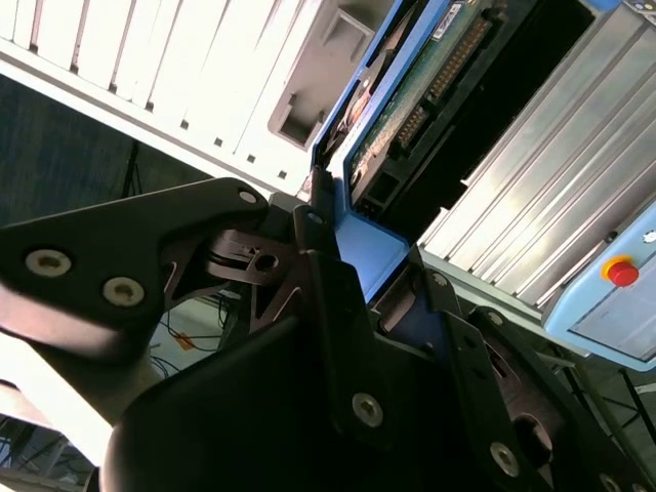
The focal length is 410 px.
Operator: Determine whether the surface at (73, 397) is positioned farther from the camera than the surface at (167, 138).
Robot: no
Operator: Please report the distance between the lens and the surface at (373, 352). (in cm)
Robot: 7.8 centimetres
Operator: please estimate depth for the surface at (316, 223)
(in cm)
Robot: 11.4 centimetres
